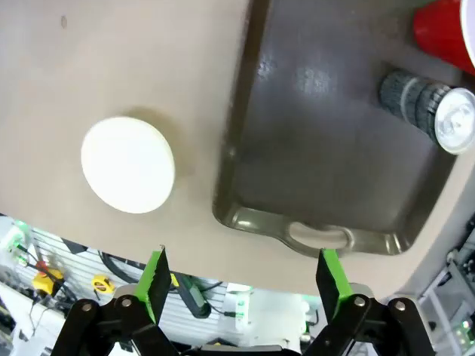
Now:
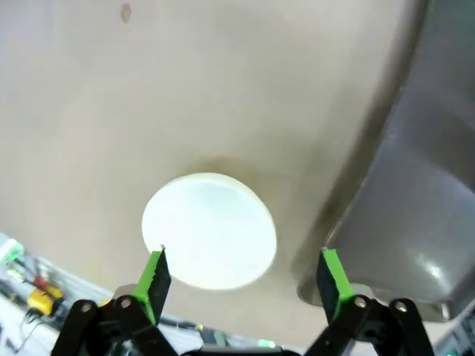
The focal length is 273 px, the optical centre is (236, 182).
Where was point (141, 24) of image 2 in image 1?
[73, 27]
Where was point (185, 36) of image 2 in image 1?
[100, 28]
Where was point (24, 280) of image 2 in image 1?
[27, 265]
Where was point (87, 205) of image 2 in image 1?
[57, 166]
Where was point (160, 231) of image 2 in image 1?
[93, 164]
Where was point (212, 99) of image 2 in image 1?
[122, 66]
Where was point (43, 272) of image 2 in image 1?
[44, 257]
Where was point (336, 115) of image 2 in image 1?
[209, 57]
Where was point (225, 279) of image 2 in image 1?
[144, 199]
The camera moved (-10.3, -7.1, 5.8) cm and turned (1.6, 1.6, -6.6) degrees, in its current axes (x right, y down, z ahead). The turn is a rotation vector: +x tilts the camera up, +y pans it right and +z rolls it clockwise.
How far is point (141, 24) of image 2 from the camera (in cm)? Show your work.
Same point in image 1: (73, 27)
Lens distortion: too large to triangulate
Depth ≈ 19.3 cm
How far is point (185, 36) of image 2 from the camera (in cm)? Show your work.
Same point in image 1: (100, 28)
Lens distortion: too large to triangulate
Depth ≈ 19.6 cm
